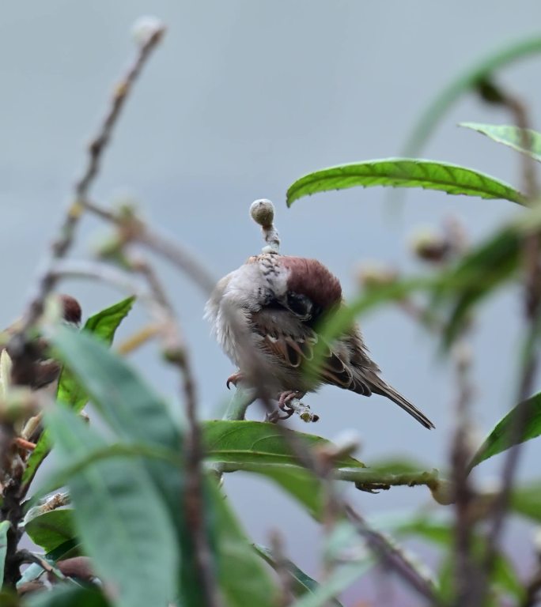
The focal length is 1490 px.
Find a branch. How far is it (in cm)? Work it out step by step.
Pixel: (88, 178)
Opposite edges: (24, 332), (157, 24)
Size in the image = √((157 − 24)² + (332 − 24)²) = 335 px
True size ≈ 11.8 cm
Distance from the camera = focal length × true size ÷ size in the image = 1490 × 11.8 ÷ 335 = 52.5 cm
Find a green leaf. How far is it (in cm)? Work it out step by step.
Pixel: (403, 179)
Opposite edges: (289, 186), (524, 198)
Size in the image = √((524 − 289)² + (198 − 186)²) = 235 px
True size ≈ 10.5 cm
Distance from the camera = focal length × true size ÷ size in the image = 1490 × 10.5 ÷ 235 = 66.6 cm
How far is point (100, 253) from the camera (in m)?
0.519
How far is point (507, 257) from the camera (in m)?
0.503
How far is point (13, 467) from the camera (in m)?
0.652
